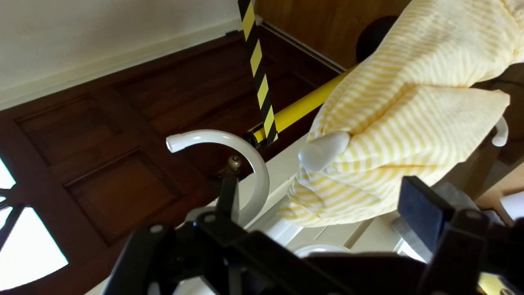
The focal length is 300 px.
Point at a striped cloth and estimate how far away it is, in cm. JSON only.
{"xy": [409, 127], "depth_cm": 20.8}
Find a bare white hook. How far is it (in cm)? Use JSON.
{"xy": [258, 172], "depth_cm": 33.4}
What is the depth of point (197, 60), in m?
1.630
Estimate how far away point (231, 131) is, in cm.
131.8
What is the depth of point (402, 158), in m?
0.224
